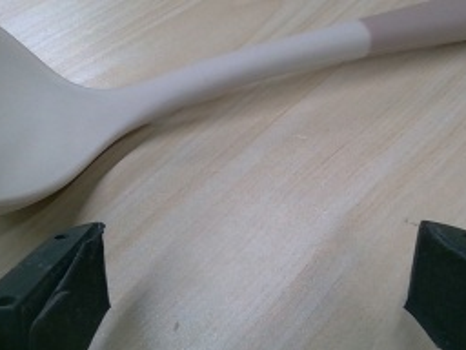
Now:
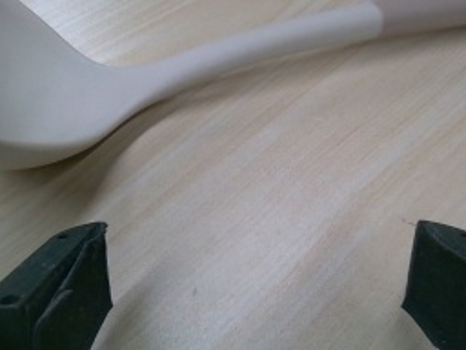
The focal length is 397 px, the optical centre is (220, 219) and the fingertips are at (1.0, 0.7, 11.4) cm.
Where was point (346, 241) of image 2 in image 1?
[335, 263]
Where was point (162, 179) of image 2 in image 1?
[142, 205]
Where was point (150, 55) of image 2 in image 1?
[129, 75]
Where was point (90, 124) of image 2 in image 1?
[69, 157]
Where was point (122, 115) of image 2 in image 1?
[101, 144]
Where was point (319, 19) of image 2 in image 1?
[304, 39]
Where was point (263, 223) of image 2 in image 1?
[247, 250]
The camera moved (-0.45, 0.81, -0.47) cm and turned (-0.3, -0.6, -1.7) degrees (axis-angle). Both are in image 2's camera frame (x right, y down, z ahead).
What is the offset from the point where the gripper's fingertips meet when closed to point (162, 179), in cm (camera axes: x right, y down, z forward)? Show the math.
In image 1: (142, 205)
Lens distortion: small
With the camera's turn undone = (142, 205) rotated by (0.3, 0.6, 1.7) degrees = (147, 201)
Disparity in y = 201 − 179 = 22 px
Pixels from centre = 201 − 219 = -18 px
Depth = (focal length × move down − pixels from centre × move ahead) / disparity = (397 × 0.81 − (-18) × (-0.47)) / 22 = (321.57 − 8.46) / 22 = 313.11 / 22 = 14.2 cm
Right of the camera = (x − centre x) × depth / focal length = (162 − 220) × 14.2 / 397 = -2.1 cm
Down from the camera = (y − centre y) × depth / focal length = (179 − 219) × 14.2 / 397 = -1.4 cm
Offset = (right, down, depth) − fingertips = (-2.1, -1.4, 14.2) − (1.0, 0.7, 11.4) = (-3.1, -2.1, 2.8) cm
Would the fingertips close on that exact spot? no
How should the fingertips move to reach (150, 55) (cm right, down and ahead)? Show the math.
In image 1: (129, 75)
Lens distortion: small
With the camera's turn undone = (129, 75) rotated by (0.3, 0.6, 1.7) degrees = (138, 70)
Disparity in y = 70 − 55 = 15 px
Pixels from centre = 70 − 219 = -149 px
Depth = (focal length × move down − pixels from centre × move ahead) / disparity = (397 × 0.81 − (-149) × (-0.47)) / 15 = (321.57 − 70.03) / 15 = 251.54 / 15 = 16.8 cm
Right of the camera = (x − centre x) × depth / focal length = (150 − 220) × 16.8 / 397 = -3.0 cm
Down from the camera = (y − centre y) × depth / focal length = (55 − 219) × 16.8 / 397 = -6.9 cm
Offset = (right, down, depth) − fingertips = (-3.0, -6.9, 16.8) − (1.0, 0.7, 11.4) = (-4.0, -7.6, 5.4) cm
Would the fingertips close on that exact spot? no
